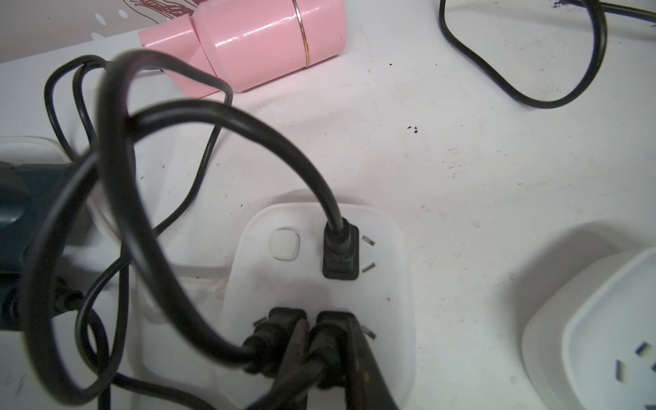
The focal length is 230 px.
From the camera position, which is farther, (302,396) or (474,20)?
(474,20)

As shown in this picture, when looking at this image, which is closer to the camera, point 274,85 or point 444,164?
point 444,164

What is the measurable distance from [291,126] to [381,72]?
0.319ft

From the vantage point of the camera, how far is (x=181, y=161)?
0.197 metres

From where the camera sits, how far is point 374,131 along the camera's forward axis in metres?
0.188

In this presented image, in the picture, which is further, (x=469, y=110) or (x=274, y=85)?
(x=274, y=85)

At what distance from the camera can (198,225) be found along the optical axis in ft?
0.561

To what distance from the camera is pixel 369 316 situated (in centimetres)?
11.0

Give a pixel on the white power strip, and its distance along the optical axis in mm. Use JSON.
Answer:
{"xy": [283, 287], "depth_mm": 119}

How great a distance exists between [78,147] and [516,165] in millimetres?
377

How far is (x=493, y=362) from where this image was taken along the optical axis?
120 millimetres

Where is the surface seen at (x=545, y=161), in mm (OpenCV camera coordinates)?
(153, -25, 161)

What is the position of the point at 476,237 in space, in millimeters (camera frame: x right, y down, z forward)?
(95, 22, 146)

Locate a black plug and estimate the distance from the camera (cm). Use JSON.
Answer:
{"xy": [328, 342], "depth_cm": 8.0}

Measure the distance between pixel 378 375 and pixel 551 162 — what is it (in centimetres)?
18.5

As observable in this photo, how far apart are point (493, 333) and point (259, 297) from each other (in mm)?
127

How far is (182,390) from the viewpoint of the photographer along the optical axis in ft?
0.436

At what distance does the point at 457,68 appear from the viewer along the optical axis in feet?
0.676

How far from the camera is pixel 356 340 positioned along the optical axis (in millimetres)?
80
